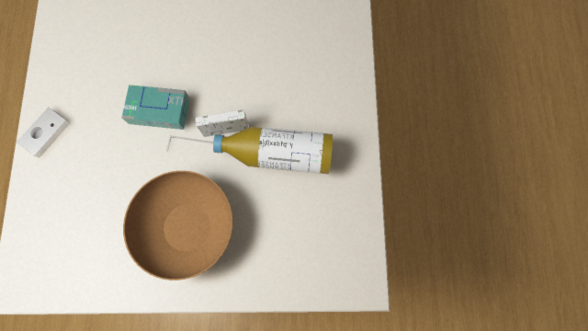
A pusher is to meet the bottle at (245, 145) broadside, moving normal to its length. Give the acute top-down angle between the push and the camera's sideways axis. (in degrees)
81
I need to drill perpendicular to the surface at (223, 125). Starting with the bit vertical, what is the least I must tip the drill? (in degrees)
88
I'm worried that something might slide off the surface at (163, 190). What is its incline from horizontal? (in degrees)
47
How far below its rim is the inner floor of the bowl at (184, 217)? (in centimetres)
5.4
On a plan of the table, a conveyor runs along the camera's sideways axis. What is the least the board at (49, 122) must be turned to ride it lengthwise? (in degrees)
54
